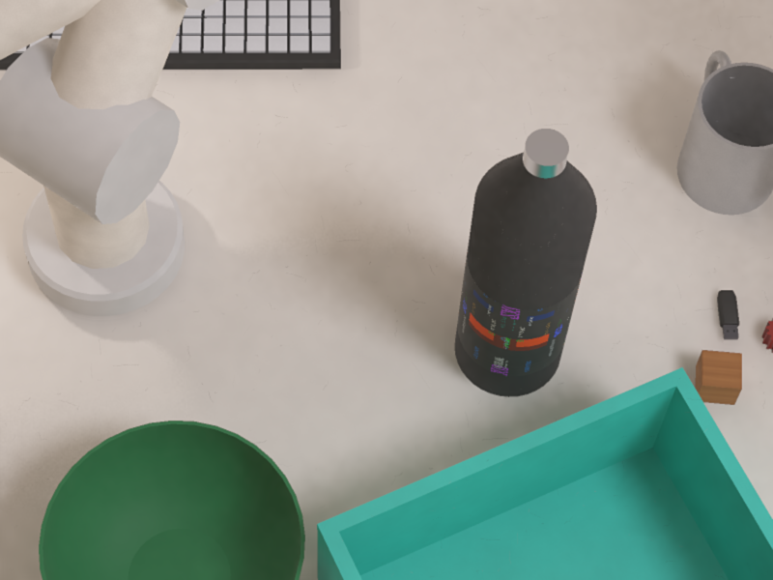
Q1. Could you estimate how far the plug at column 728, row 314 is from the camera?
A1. Somewhere near 5.2 ft.

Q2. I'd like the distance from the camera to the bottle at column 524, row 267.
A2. I'd estimate 4.4 ft.

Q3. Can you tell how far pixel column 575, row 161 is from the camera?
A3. The camera is 5.4 ft from pixel column 575, row 161.

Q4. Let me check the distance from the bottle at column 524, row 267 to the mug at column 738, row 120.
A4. Roughly 1.3 ft in a straight line.

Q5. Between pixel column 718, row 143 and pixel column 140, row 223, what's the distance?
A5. Straight line: 1.5 ft.

